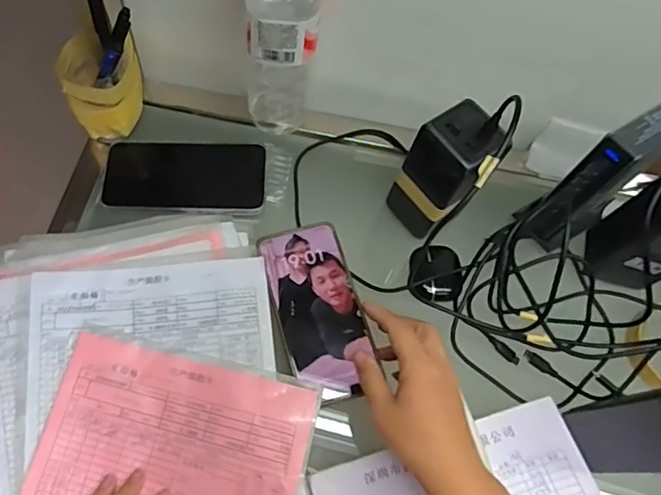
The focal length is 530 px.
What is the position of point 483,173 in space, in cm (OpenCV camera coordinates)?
(9.1, -4.5, 35.1)

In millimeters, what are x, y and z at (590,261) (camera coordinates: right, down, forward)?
(229, 14, 528)

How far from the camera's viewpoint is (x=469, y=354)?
486 mm

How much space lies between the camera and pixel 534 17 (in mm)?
542

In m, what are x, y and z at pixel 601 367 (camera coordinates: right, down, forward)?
(0.231, 0.107, 0.508)

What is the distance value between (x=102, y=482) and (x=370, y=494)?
21.6cm

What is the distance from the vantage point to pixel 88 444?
0.404m

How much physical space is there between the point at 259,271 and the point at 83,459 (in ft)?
0.713

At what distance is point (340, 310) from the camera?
0.480 m

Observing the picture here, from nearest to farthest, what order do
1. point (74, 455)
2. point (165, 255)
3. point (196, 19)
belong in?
point (74, 455), point (165, 255), point (196, 19)

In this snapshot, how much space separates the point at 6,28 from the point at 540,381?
1.535 m

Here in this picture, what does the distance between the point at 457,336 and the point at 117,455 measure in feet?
1.014

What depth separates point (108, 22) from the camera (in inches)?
17.95

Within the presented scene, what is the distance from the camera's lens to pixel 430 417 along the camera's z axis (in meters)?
0.391

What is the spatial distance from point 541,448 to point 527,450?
0.012 m

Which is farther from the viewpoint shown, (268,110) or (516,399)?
(268,110)

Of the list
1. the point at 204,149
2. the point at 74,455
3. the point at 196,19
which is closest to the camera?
the point at 74,455

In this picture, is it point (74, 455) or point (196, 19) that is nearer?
point (74, 455)

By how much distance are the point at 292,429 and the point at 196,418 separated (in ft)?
0.262

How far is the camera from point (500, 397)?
18.71 inches

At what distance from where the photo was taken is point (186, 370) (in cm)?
43.6

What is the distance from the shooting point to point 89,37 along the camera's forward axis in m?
0.493

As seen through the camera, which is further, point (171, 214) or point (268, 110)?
point (268, 110)
